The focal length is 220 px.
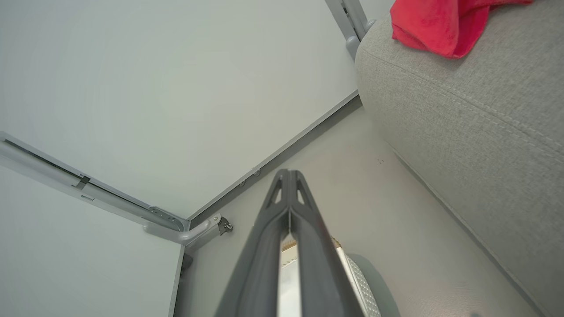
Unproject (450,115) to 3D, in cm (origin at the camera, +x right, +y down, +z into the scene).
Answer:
(17.3, -4.4, 21.8)

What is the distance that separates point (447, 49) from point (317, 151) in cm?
59.1

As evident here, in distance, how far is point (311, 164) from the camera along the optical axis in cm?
77.1

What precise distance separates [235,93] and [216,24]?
0.189 metres

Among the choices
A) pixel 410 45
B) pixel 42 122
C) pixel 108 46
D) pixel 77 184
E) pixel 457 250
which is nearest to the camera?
pixel 410 45

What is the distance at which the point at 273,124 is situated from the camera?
0.756 meters

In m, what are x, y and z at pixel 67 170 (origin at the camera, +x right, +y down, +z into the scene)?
(-0.749, 0.042, 0.724)

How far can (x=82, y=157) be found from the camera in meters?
0.708

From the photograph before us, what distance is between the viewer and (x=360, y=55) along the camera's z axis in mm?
392

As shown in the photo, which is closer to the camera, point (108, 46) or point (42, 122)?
point (108, 46)

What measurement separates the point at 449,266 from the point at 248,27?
702 mm

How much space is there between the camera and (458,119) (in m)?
0.210

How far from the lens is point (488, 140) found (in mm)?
186

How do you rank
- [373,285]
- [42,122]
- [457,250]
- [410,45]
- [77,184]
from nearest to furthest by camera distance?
[410,45]
[457,250]
[373,285]
[42,122]
[77,184]

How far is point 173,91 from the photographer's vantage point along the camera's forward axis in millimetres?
636

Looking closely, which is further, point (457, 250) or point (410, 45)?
point (457, 250)

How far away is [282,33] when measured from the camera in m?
0.592

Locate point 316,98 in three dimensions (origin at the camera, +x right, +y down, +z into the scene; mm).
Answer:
(116, -201, 722)

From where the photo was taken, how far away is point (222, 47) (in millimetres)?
589

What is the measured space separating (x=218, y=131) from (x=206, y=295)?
1.872 feet

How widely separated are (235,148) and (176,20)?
0.416 meters

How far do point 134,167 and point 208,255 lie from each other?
436 mm

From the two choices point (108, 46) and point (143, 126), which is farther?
point (143, 126)
